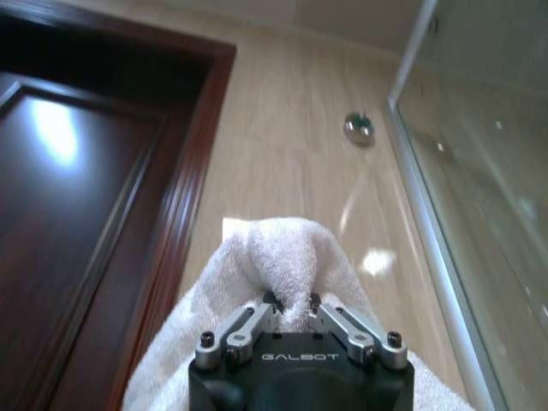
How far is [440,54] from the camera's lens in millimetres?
767

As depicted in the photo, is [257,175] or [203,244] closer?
[203,244]

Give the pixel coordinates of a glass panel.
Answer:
[488, 215]

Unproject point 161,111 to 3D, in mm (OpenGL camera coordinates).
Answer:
(-378, 240, -903)

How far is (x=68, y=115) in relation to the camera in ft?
2.708

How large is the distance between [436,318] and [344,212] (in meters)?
0.252

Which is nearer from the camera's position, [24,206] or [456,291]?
[456,291]

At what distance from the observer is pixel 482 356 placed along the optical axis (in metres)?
0.494

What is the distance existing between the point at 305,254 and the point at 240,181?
1.538 feet

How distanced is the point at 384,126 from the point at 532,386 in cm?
60.6

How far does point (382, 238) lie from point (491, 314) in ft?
0.751

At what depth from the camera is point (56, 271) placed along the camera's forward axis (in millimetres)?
581

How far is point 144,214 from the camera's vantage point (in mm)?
687

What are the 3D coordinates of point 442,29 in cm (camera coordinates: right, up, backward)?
(45.1, 36.8, -75.2)

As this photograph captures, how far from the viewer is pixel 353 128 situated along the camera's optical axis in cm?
80.4

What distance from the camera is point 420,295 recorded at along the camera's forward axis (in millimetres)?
585

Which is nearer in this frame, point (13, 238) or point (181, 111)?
point (13, 238)

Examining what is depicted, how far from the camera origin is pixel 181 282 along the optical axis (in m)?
0.488
